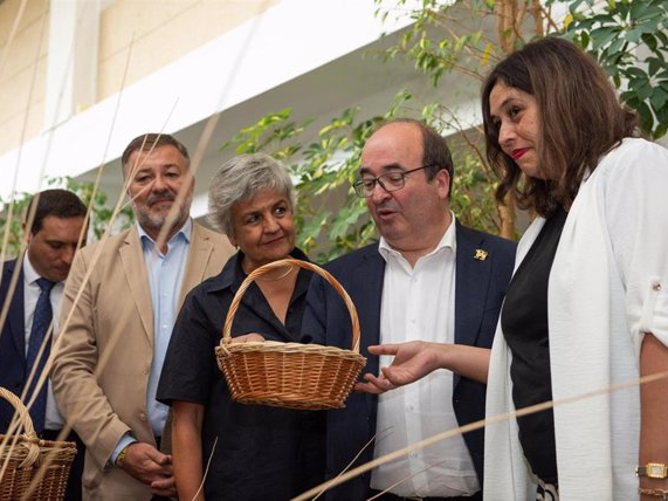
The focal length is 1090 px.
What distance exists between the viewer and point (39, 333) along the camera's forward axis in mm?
3645

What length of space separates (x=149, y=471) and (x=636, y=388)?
161 cm

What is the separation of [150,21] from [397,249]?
6.06 m

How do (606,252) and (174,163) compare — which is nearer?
(606,252)

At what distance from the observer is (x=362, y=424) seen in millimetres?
2578

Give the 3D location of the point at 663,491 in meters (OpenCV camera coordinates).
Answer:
(0.51, 0.37, 1.69)

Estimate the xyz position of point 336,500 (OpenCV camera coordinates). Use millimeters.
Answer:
(5, 568, 2479)

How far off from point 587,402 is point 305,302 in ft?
3.66

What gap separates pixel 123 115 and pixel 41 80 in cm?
186

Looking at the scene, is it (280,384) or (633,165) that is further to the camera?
(280,384)

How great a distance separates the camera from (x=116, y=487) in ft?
10.4

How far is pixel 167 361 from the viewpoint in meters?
2.90

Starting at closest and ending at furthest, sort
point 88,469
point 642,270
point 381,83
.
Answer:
point 642,270 < point 88,469 < point 381,83

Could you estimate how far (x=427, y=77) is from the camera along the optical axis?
18.1 feet

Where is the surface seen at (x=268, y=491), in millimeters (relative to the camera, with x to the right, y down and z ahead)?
(-167, 611, 2773)

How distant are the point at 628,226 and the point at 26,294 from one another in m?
2.56

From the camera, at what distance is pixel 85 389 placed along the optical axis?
3183 millimetres

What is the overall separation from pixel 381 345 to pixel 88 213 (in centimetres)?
134

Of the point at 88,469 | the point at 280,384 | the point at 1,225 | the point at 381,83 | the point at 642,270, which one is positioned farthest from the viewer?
the point at 1,225

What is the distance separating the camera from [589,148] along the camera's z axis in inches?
76.7

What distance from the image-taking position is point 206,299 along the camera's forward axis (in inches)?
116

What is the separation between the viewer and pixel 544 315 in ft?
6.43

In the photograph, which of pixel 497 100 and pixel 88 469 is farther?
pixel 88 469
